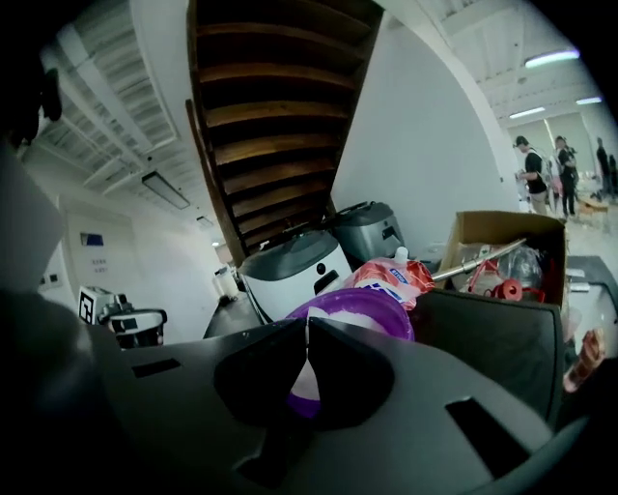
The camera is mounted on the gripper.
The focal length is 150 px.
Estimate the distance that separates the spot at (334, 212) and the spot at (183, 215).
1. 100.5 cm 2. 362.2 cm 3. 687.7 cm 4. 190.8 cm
2
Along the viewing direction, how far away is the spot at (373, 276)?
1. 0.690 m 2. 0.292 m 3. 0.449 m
2
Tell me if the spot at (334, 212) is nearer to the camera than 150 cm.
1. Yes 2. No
2
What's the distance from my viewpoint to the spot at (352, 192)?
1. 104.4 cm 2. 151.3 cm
2
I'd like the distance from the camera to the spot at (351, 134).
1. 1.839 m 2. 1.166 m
2
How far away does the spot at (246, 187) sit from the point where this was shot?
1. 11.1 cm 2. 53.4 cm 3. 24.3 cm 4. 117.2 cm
4
